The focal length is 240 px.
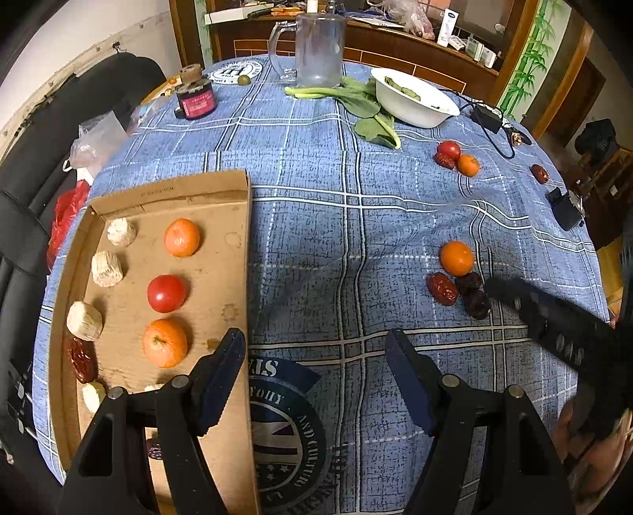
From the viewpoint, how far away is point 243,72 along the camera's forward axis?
1.203 ft

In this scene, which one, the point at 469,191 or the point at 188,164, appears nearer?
the point at 188,164

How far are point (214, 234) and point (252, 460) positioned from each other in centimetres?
18.6

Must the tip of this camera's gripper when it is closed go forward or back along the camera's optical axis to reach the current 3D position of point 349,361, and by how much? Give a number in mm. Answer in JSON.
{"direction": "forward", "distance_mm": 40}

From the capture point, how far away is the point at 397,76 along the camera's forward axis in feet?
0.995

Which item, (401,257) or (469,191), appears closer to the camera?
(401,257)

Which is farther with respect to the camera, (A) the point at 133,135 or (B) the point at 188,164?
(A) the point at 133,135

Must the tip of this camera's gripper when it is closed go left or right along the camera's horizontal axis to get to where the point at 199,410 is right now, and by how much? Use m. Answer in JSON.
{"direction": "left", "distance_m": 0.038}

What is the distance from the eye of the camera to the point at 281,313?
0.183 metres

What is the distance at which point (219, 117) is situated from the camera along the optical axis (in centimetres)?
29.7

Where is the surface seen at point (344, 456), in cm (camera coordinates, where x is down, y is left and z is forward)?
(14.0, -2.1, 13.8)

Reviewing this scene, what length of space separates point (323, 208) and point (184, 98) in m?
0.284

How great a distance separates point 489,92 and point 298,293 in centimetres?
101.5

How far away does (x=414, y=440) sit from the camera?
14.3 cm

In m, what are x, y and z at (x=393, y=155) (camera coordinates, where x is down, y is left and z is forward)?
(-0.129, -0.091, 0.251)

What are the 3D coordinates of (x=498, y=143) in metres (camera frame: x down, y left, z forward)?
(-0.247, -0.366, 0.336)

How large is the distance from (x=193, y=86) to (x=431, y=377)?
421 millimetres

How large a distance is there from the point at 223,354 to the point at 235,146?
260 millimetres

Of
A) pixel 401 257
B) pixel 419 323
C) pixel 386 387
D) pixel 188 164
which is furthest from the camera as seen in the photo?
pixel 188 164

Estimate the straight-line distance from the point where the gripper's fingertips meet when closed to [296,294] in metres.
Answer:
0.063

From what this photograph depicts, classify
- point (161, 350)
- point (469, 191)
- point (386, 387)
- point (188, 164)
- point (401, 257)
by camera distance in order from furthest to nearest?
point (469, 191) > point (188, 164) > point (401, 257) > point (386, 387) > point (161, 350)

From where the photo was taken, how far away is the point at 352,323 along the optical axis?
0.184 meters

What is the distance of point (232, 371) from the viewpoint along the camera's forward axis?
0.091 metres

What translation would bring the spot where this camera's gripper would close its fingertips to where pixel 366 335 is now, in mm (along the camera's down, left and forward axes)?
(18, -40, 49)

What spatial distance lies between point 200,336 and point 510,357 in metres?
0.288

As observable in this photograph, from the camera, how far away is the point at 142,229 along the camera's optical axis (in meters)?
0.207

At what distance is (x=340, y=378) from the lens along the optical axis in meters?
0.165
